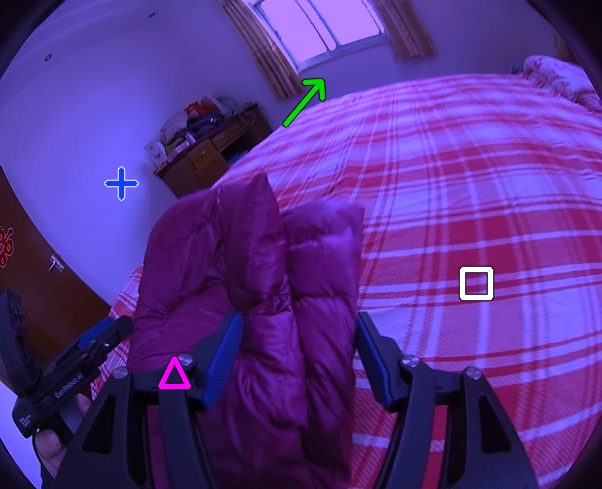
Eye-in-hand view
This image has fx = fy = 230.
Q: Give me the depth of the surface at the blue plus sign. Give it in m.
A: 1.714
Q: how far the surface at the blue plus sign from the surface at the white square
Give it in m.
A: 2.515
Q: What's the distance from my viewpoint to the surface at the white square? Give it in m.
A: 0.118
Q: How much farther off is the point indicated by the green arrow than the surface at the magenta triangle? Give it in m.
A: 1.499
